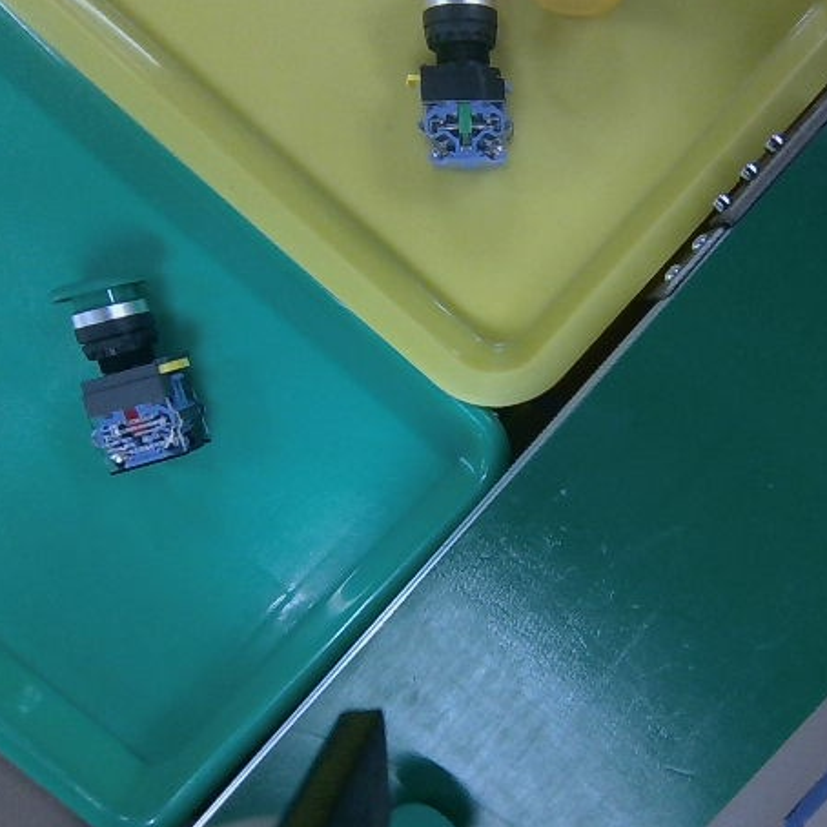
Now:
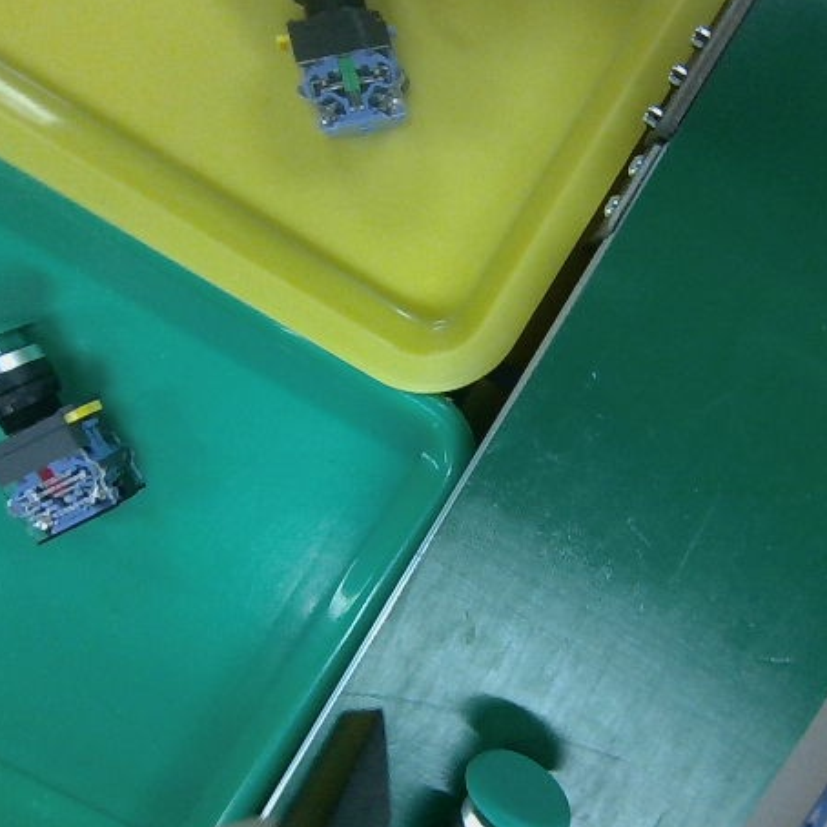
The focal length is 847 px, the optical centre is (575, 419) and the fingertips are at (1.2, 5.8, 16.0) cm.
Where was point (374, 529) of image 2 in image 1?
[400, 522]
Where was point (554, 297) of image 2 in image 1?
[604, 343]
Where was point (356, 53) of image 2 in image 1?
[474, 102]
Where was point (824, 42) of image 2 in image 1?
out of view
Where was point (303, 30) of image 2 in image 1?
[432, 74]
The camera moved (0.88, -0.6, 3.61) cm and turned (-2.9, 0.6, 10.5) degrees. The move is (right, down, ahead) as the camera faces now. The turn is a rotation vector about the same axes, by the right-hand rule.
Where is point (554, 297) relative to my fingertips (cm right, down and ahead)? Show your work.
Match in image 1: (604, 343)
Lens distortion: small
With the camera's turn undone = (604, 343) rotated by (2.9, -0.6, -10.5) degrees = (577, 297)
Shift in x = 577 − 554 = 23 px
Pixels from centre = 577 − 575 = 2 px
Depth = (focal length × move right − pixels from centre × move ahead) ÷ shift = (847 × 0.88 − 2 × 3.61) ÷ 23 = (745.36 − 7.22) ÷ 23 = 738.14 ÷ 23 = 32.1 cm
Right of the camera = (x − centre x) × depth ÷ focal length = (554 − 575) × 32.1 ÷ 847 = -0.8 cm
Down from the camera = (y − centre y) × depth ÷ focal length = (297 − 419) × 32.1 ÷ 847 = -4.6 cm
From the fingertips = (right, down, depth) − fingertips = (-0.8, -4.6, 32.1) − (1.2, 5.8, 16.0) = (-2.0, -10.4, 16.1) cm
Would closing now pinch that exact spot? no
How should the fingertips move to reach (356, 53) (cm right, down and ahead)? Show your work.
Match in image 1: (474, 102)
Lens distortion: small
With the camera's turn undone = (474, 102) rotated by (2.9, -0.6, -10.5) degrees = (402, 77)
Shift in x = 402 − 356 = 46 px
Pixels from centre = 402 − 575 = -173 px
Depth = (focal length × move right − pixels from centre × move ahead) ÷ shift = (847 × 0.88 − (-173) × 3.61) ÷ 46 = (745.36 − (-624.53)) ÷ 46 = 1369.89 ÷ 46 = 29.8 cm
Right of the camera = (x − centre x) × depth ÷ focal length = (356 − 575) × 29.8 ÷ 847 = -7.7 cm
Down from the camera = (y − centre y) × depth ÷ focal length = (53 − 419) × 29.8 ÷ 847 = -12.9 cm
From the fingertips = (right, down, depth) − fingertips = (-7.7, -12.9, 29.8) − (1.2, 5.8, 16.0) = (-8.9, -18.7, 13.8) cm
Would closing now pinch that exact spot? no
